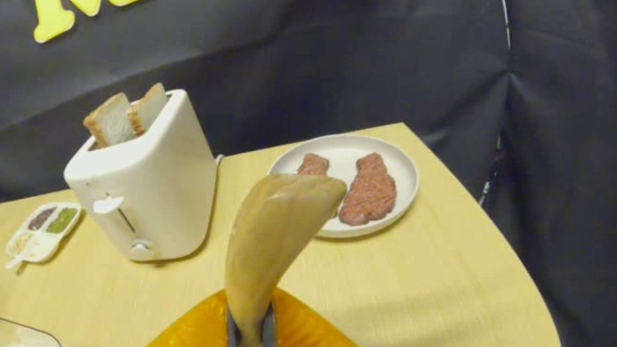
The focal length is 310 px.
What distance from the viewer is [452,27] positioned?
1.838 feet

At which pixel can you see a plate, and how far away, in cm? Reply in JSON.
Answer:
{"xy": [394, 163], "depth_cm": 41.1}

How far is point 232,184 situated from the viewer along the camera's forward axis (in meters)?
0.444

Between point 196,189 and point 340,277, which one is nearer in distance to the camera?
point 340,277

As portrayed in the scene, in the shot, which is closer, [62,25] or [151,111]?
[151,111]

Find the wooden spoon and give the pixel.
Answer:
(283, 214)

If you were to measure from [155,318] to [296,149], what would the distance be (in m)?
0.327

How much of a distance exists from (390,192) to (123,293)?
350mm

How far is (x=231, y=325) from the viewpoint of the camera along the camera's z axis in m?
0.102

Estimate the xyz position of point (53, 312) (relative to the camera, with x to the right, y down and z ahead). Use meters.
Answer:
(-0.314, 0.212, 0.241)

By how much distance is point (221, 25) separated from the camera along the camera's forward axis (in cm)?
48.3

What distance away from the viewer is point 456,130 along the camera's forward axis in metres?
0.705

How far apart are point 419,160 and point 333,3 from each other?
372 mm

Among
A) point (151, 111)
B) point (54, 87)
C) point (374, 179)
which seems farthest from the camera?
point (54, 87)

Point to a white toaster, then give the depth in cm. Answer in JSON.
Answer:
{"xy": [148, 190], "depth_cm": 26.0}

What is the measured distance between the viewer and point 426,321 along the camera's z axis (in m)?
0.229

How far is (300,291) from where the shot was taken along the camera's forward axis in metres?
0.275

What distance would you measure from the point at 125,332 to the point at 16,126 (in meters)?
0.649

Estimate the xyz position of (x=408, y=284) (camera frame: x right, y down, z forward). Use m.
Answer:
(0.104, 0.121, 0.267)

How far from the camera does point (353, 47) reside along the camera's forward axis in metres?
0.555
